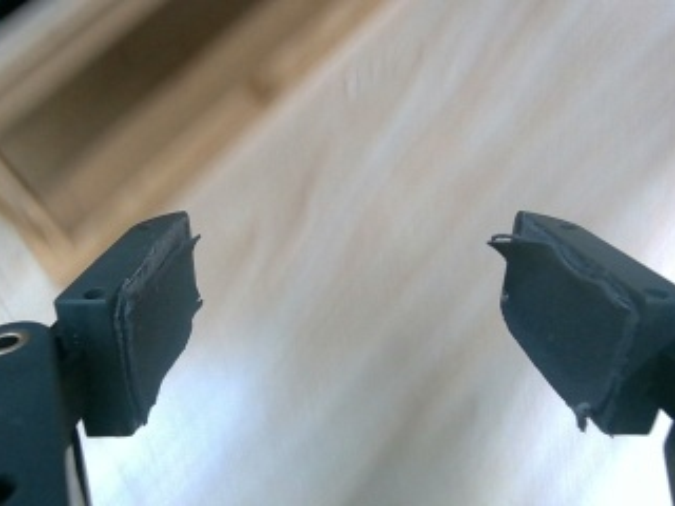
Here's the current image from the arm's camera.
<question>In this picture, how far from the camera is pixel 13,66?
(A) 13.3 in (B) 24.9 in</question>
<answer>A</answer>
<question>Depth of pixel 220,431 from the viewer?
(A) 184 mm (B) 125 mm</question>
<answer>A</answer>
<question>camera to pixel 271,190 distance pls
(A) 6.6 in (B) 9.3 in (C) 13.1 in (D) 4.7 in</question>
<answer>B</answer>
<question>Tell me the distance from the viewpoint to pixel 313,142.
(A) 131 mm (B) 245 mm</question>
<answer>B</answer>
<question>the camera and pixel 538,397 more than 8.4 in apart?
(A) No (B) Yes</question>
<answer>A</answer>
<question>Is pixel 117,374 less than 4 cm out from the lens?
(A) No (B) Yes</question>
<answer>A</answer>
